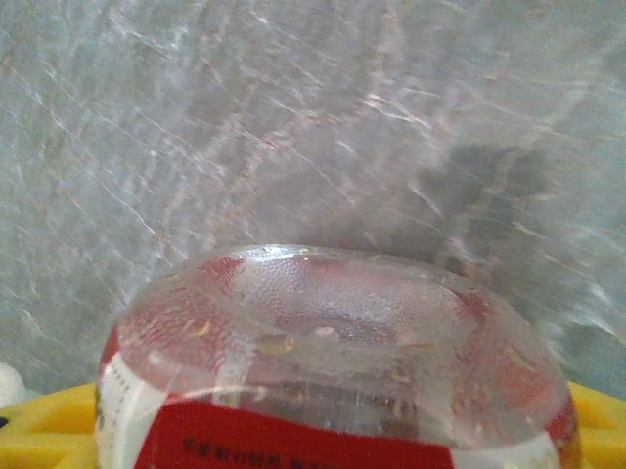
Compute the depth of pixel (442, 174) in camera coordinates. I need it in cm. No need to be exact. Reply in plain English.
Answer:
From the viewpoint of this photo, pixel (442, 174) is 10 cm away.
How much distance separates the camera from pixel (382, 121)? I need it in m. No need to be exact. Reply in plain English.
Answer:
In camera coordinates, pixel (382, 121) has a depth of 0.10 m.
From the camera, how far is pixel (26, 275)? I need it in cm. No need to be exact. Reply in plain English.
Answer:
Pixel (26, 275) sits 16 cm from the camera.
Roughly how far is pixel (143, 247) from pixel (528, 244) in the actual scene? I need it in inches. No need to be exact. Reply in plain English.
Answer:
The distance of pixel (143, 247) from pixel (528, 244) is about 5 in.
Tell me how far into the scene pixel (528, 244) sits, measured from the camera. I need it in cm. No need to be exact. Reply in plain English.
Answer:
The z-distance from the camera to pixel (528, 244) is 9 cm.
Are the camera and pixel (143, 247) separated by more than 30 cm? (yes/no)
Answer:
No
